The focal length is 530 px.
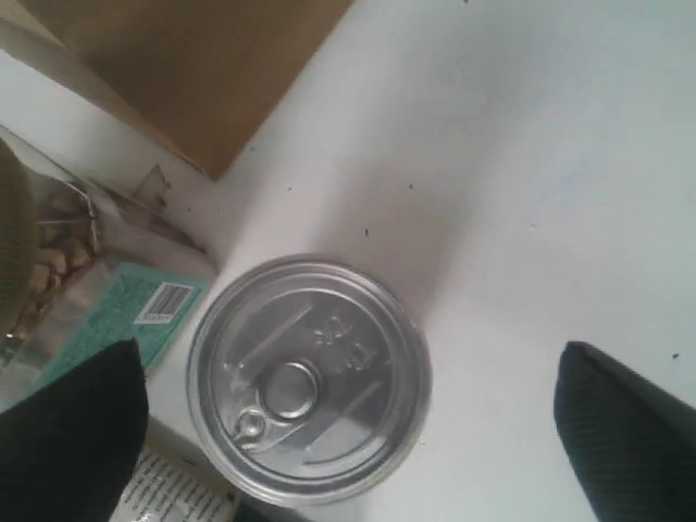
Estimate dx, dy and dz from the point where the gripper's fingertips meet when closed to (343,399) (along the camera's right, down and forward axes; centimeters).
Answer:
(-0.3, 1.7, 4.2)

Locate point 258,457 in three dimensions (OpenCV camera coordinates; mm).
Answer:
(-26, 65, 159)

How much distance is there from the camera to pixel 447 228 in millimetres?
287

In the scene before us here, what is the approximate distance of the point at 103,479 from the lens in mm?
100

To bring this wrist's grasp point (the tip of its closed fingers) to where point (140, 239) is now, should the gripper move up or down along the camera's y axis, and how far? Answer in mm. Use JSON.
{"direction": "up", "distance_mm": 31}

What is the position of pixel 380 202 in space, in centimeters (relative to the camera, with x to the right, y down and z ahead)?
(1.9, -1.9, 29.3)

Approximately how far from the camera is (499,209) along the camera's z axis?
0.287 meters

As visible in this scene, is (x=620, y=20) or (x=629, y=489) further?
(x=620, y=20)

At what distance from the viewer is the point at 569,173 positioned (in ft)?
0.943

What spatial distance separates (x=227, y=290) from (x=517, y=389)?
6.66 inches

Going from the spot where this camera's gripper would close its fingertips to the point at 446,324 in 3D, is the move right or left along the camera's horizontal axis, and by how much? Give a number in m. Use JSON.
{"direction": "right", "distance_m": 0.050}

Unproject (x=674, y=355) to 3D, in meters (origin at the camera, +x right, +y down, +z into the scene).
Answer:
(0.162, 0.058, 0.266)

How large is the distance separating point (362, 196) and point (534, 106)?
0.350 feet

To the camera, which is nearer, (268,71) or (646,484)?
(646,484)

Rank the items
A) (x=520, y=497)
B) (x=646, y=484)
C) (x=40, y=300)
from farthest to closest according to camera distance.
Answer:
(x=520, y=497) → (x=40, y=300) → (x=646, y=484)

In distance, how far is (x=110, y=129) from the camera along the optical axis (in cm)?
31.4

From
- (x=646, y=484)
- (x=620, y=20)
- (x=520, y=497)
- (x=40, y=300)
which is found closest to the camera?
(x=646, y=484)

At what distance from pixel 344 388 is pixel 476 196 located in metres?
0.160

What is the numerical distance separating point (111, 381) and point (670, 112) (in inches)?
11.93

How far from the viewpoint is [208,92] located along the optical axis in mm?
232

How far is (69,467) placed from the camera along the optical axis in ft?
0.294

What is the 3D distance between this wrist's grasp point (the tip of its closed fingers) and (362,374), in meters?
0.045

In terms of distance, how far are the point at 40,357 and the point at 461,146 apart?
221mm

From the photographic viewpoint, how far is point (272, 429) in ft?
0.527

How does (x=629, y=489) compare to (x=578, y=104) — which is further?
(x=578, y=104)

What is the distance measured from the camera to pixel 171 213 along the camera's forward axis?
29.9 centimetres
